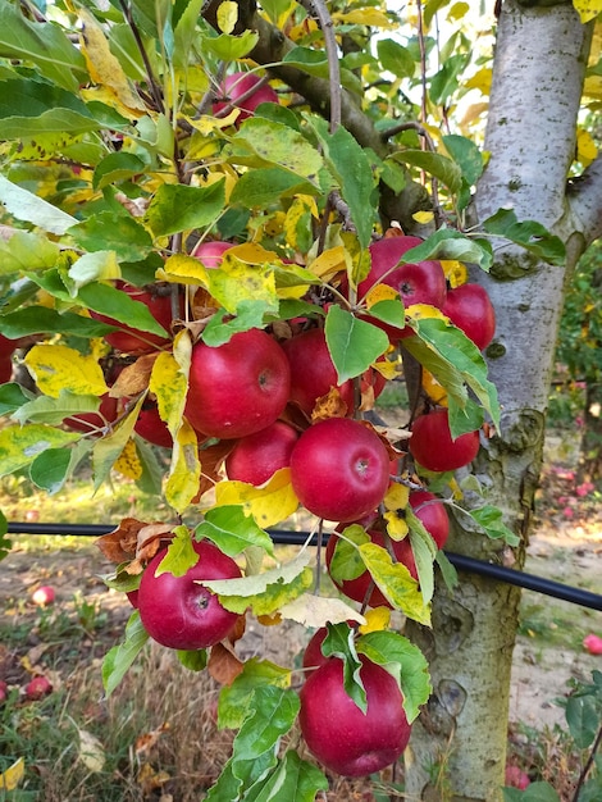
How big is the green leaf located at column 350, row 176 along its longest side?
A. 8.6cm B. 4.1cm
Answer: A. 8.6cm
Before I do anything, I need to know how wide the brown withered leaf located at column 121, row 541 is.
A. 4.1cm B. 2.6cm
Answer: B. 2.6cm
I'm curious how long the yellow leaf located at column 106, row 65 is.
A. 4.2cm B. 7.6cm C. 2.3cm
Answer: B. 7.6cm
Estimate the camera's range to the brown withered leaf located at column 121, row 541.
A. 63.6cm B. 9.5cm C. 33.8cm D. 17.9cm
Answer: A. 63.6cm
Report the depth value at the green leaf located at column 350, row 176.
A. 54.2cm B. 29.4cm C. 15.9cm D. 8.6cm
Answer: A. 54.2cm
